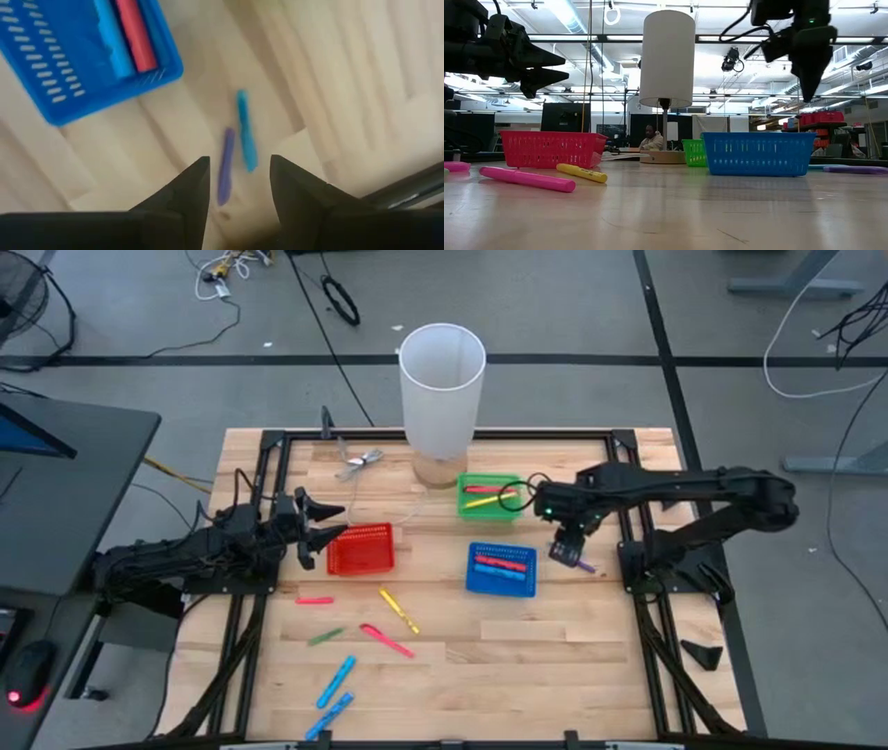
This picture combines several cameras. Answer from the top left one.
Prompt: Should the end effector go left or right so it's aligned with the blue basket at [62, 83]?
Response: That's left.

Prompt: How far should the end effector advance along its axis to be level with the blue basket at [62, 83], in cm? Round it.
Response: Roughly 10 centimeters.

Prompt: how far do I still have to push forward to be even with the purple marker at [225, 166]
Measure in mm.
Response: Looks like 123 millimeters.

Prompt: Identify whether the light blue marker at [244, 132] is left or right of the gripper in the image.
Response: The answer is right.

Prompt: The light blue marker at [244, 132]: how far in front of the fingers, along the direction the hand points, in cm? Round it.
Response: Something like 13 centimeters.

